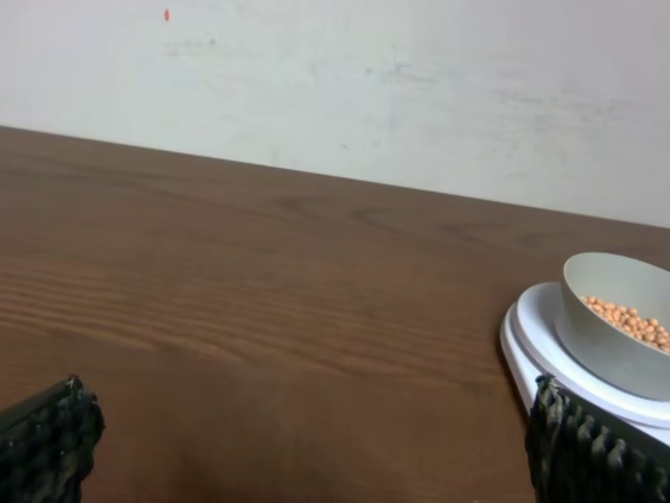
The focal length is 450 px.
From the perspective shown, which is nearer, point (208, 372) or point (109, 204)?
point (208, 372)

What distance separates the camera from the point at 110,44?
0.531 m

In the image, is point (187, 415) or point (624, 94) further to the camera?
point (624, 94)

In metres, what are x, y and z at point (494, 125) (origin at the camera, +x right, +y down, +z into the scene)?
(0.203, -0.161, 0.584)

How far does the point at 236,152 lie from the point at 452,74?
0.954 ft

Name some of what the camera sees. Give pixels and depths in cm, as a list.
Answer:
- pale wall (314, 84): 55.7 cm

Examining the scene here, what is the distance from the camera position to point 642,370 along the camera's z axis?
0.284 m

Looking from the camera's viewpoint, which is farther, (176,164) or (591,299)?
(176,164)

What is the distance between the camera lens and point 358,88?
0.560 meters

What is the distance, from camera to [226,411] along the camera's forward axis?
10.95 inches

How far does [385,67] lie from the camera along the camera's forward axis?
0.548 meters

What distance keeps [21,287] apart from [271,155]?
0.347 metres

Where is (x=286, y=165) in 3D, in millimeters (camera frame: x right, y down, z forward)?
(-66, -116, 612)

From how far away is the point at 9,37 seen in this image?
52.7cm

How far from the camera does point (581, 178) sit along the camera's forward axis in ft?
2.042

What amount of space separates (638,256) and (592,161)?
13.7 cm

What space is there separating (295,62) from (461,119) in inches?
8.65

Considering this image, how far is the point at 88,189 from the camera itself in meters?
0.477
